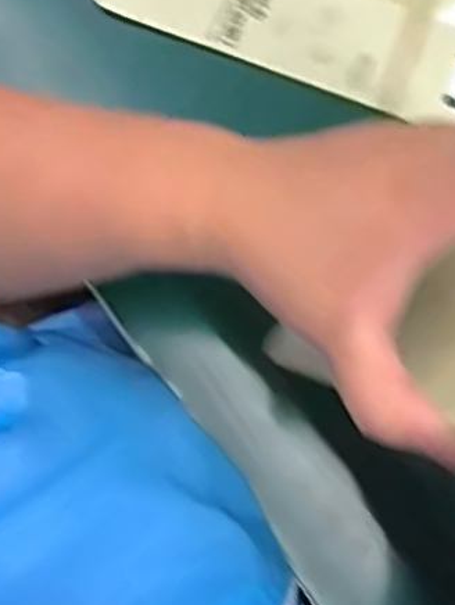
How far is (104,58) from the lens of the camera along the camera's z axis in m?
0.400

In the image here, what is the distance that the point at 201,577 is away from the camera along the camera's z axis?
10.09 inches

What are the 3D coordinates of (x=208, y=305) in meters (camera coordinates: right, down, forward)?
(-0.009, 0.001, 0.427)

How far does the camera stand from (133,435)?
0.280 metres

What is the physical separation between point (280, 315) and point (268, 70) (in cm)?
19.1

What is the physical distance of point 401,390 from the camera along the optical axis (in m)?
0.229

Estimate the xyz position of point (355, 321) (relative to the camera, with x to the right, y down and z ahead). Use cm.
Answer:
(3.8, 0.5, 23.7)

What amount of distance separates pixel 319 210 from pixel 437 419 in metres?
0.070

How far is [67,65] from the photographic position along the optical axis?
39.7 cm

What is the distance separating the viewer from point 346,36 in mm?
396

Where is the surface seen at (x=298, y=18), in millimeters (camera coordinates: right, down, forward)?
(36, -142, 396)

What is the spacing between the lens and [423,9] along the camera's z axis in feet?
1.310

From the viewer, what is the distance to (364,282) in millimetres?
232

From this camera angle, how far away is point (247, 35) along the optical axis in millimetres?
397
